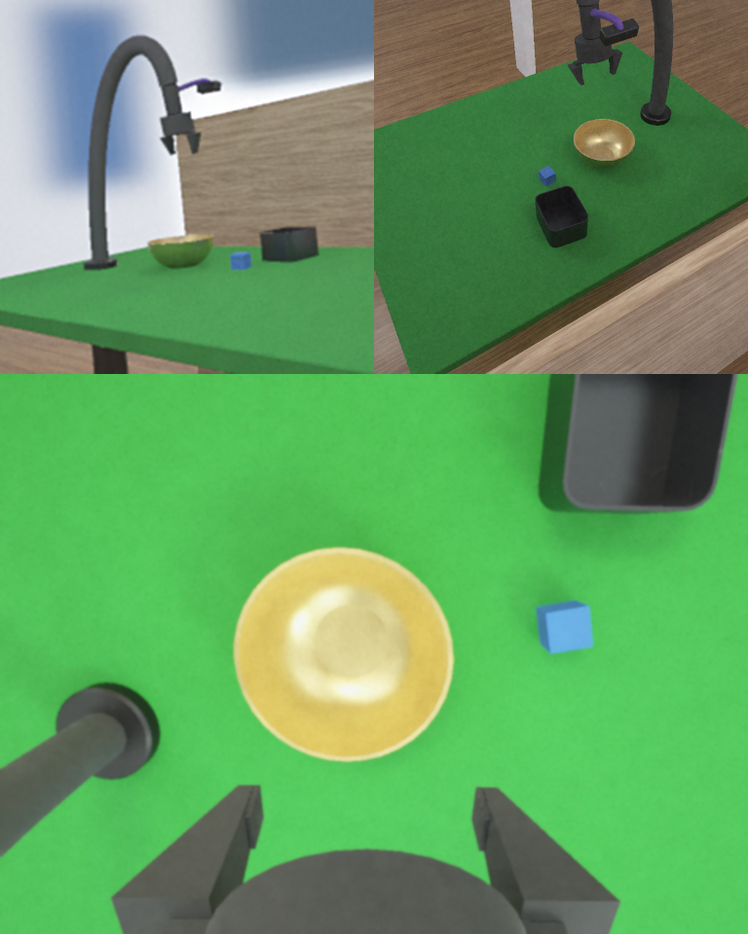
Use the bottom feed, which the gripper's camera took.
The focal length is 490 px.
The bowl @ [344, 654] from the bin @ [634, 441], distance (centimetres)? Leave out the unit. 27.8
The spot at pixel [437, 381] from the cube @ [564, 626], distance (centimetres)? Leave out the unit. 20.9
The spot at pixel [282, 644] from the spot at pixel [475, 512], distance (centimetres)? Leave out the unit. 19.1
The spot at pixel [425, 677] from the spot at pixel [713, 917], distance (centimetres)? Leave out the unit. 37.0
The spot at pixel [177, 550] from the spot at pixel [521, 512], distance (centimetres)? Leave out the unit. 28.6
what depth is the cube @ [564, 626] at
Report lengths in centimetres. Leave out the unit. 37.8
